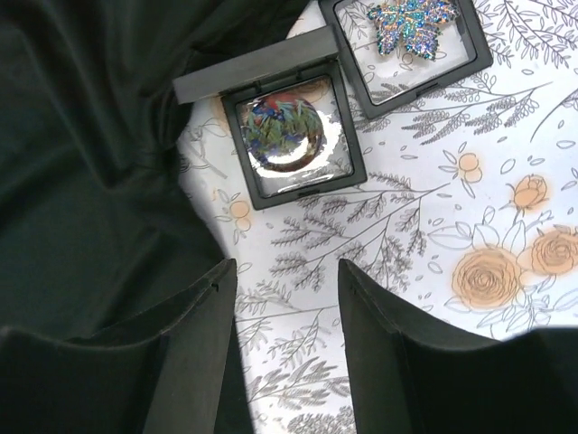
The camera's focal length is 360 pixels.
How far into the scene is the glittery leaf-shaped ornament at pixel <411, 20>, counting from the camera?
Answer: The depth is 176 millimetres.
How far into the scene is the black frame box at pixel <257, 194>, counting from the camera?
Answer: The depth is 214 millimetres.
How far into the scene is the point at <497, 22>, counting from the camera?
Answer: The depth is 184 millimetres.
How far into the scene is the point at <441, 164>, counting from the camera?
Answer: The depth is 203 millimetres.
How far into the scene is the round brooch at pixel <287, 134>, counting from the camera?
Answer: The depth is 198 millimetres.
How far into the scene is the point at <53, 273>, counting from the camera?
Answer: The depth is 252 millimetres.
